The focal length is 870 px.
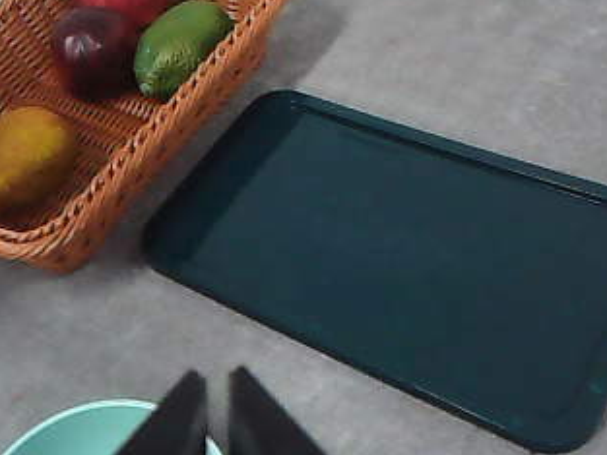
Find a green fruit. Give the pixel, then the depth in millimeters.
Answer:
[181, 41], 553 millimeters

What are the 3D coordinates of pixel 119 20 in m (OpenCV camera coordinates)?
(-0.122, -0.139, 0.569)

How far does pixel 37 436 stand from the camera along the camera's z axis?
15.30 inches

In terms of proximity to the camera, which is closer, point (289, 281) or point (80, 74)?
point (289, 281)

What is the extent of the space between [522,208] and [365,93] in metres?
0.138

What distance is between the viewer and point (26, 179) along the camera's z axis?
51.4 centimetres

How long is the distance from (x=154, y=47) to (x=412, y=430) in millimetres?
288

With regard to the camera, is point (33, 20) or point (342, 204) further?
point (33, 20)

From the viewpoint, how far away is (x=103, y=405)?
0.391m

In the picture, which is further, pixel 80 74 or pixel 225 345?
pixel 80 74

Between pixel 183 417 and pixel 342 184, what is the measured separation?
43.0 centimetres

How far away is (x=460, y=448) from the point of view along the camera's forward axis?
42.5 cm

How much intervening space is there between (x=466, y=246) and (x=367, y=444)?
0.127 m

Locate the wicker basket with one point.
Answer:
(218, 74)

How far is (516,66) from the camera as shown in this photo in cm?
58.6

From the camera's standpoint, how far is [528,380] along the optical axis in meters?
0.438

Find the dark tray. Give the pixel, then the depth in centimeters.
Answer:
(414, 260), 49.0 centimeters

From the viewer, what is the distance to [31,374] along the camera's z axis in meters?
0.473

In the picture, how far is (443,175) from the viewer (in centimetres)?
52.8

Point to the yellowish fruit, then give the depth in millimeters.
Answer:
(18, 155), 510 millimeters

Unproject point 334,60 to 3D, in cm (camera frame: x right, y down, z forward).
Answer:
(2.2, -11.7, 61.0)

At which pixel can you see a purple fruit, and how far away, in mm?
[92,41], 557 mm
